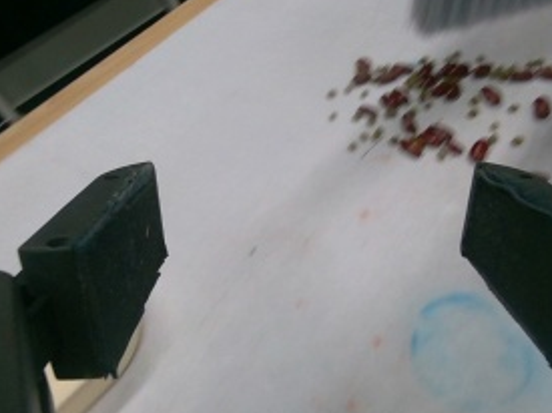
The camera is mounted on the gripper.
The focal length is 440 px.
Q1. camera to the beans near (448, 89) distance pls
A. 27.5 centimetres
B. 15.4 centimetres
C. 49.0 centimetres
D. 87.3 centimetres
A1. A

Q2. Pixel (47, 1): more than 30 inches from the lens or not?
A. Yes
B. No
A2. A

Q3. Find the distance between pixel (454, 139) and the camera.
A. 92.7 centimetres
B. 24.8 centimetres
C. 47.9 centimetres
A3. B

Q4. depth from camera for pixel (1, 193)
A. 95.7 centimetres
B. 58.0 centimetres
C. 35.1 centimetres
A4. C

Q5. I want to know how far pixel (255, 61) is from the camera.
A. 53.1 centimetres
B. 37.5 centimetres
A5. B

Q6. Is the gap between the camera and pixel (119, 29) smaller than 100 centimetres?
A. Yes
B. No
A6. B

